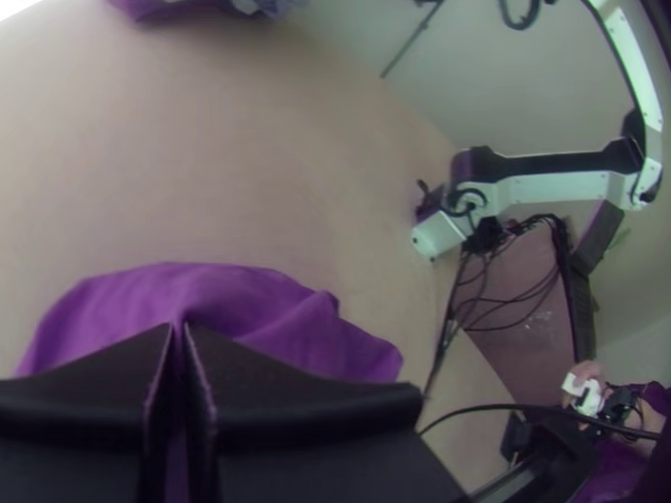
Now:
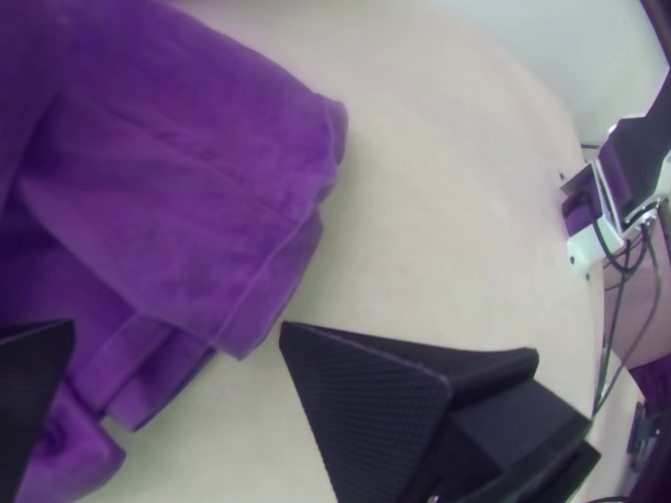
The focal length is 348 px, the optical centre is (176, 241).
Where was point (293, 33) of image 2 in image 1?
[248, 65]
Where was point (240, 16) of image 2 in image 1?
[220, 47]
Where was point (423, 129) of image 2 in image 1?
[306, 131]
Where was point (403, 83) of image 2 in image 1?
[305, 106]
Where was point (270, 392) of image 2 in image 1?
[178, 211]
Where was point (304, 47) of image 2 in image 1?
[250, 74]
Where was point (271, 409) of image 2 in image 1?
[177, 219]
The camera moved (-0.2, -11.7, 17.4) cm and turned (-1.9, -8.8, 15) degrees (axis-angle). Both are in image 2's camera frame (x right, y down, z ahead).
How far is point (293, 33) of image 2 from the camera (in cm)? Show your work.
Same point in image 1: (248, 65)
Lens distortion: too large to triangulate
Depth by eye ≈ 23.9 cm
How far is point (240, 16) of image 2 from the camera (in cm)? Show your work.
Same point in image 1: (220, 47)
Lens distortion: too large to triangulate
Depth by eye ≈ 25.0 cm
